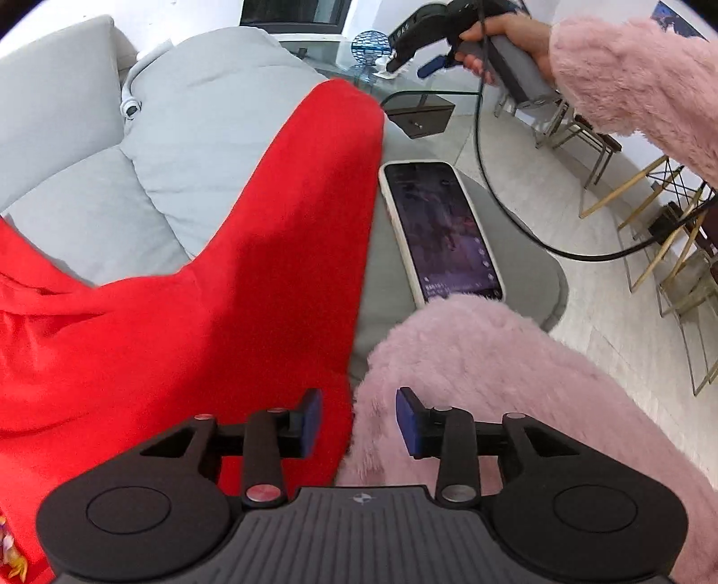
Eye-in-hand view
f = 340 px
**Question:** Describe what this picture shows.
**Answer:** A gripper is held over a grey sofa with a red cloth and a phone on it, while an arm in a fluffy pink sleeve holds another black device near some chairs.

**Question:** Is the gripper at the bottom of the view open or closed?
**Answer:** Open

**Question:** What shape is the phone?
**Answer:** Rectangular with rounded corners

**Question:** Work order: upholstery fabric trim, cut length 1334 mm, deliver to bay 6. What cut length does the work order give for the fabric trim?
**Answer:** 1334 mm

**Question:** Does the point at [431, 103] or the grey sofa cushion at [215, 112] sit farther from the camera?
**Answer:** The point at [431, 103].

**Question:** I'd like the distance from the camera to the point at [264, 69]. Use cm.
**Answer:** 36.8 cm.

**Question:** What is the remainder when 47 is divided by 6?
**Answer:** The remainder is 5.

